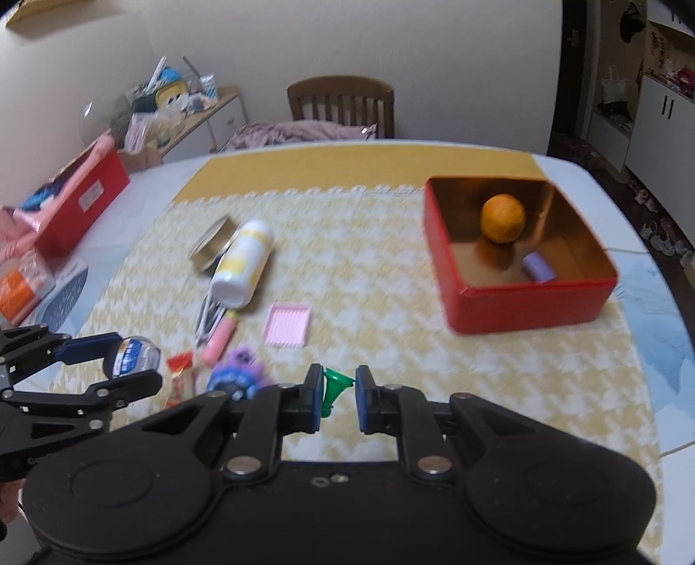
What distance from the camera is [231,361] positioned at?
24.5 centimetres

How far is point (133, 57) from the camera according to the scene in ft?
2.54

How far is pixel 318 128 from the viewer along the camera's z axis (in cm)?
98.5

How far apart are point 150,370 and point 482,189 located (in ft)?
1.29

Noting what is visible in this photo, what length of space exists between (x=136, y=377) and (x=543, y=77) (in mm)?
1449

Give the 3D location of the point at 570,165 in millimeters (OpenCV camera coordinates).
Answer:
(457, -263, 484)

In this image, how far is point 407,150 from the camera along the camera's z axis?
1.746 feet

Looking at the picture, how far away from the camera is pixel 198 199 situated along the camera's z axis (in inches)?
20.39

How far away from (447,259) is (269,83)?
3.850ft

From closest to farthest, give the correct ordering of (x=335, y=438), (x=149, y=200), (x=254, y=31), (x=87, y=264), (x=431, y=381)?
(x=335, y=438) < (x=431, y=381) < (x=87, y=264) < (x=149, y=200) < (x=254, y=31)

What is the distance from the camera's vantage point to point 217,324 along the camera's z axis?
0.31 m

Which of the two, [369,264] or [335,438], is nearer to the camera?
[335,438]

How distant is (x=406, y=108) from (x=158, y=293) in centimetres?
112.8

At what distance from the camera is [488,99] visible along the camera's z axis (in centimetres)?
98.6

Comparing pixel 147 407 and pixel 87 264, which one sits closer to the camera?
pixel 147 407

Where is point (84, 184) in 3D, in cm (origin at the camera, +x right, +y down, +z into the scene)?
(-56.5, -25.1, 51.5)

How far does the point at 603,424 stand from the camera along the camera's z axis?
0.655 feet

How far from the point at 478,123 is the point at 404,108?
11.98 inches

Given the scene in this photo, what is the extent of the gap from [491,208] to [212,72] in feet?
4.12

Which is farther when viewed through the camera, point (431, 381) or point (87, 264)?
point (87, 264)

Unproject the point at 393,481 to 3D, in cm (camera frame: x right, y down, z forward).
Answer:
(1.0, 3.5, 5.4)

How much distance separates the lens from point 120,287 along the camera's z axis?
0.39 metres

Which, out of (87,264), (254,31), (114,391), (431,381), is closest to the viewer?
(114,391)
